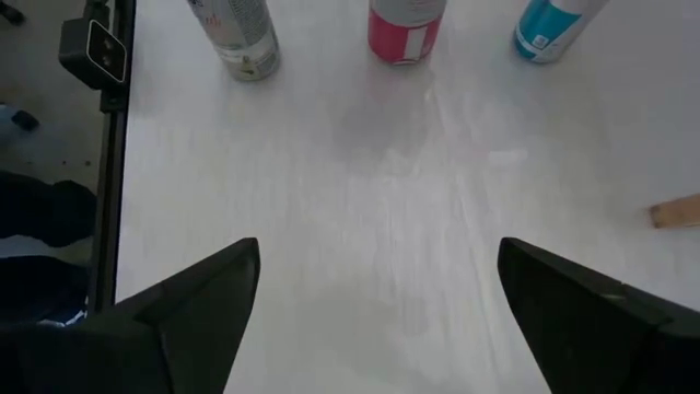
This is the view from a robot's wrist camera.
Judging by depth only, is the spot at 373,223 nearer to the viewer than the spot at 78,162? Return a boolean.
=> True
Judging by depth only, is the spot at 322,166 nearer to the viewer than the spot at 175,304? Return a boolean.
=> False
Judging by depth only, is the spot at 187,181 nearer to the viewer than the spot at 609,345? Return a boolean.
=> False
